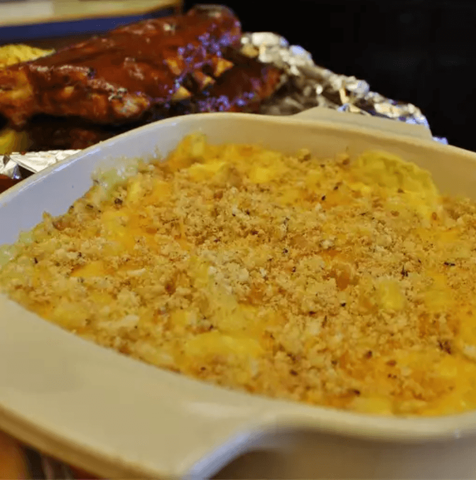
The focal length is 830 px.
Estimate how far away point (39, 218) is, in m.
0.532
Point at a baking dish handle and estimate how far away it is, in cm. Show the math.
Location: (363, 122)
Edges: (293, 115), (430, 133)
Size in pixels = sqrt((430 - 293)^2 + (133 - 115)^2) = 138 px
Actual size ≈ 10.0 cm
Distance = focal length * actual size / size in pixels = 830 * 10.0 / 138 = 60.1 cm
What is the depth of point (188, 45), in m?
0.762
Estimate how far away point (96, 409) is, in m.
0.410
